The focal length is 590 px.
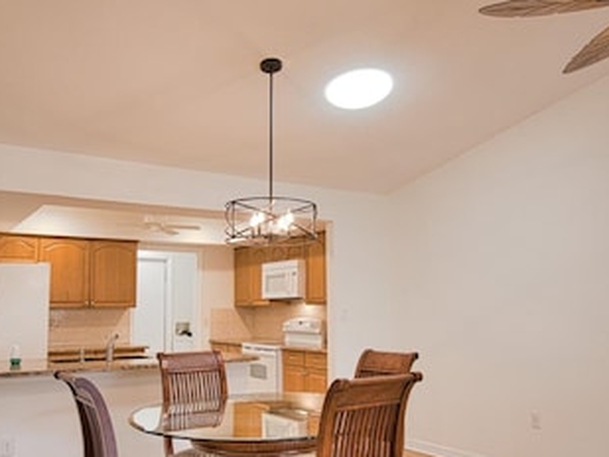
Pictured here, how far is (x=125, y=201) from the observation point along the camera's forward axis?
421cm

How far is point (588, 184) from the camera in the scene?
13.4ft

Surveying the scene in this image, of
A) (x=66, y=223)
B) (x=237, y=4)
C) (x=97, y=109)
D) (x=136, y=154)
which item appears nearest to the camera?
(x=237, y=4)

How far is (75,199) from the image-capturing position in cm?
407

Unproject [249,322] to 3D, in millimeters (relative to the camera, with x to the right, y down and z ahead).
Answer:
(-724, 1228, 7688)

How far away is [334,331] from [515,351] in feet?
4.98

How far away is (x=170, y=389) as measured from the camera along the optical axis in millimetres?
3500

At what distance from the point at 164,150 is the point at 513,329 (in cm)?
293

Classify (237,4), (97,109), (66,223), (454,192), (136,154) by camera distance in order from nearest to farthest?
(237,4) < (97,109) < (136,154) < (454,192) < (66,223)

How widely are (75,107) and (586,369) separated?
3.71 m

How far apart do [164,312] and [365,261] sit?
3.51 metres

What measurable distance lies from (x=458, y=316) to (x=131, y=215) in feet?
10.4

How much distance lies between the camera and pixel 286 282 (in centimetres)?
644

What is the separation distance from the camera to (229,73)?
11.0 feet

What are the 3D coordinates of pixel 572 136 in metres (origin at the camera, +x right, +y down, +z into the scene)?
(1.91, -0.65, 4.19)

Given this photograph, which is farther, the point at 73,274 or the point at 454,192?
the point at 73,274

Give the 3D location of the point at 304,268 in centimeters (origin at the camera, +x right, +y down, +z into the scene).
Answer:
(0, 44, 632)

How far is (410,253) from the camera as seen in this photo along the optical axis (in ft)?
17.9

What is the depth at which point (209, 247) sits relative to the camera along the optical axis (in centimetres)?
752

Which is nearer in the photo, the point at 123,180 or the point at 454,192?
the point at 123,180

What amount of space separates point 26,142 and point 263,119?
5.00ft

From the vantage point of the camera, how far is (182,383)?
11.7 feet

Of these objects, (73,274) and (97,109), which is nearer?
(97,109)
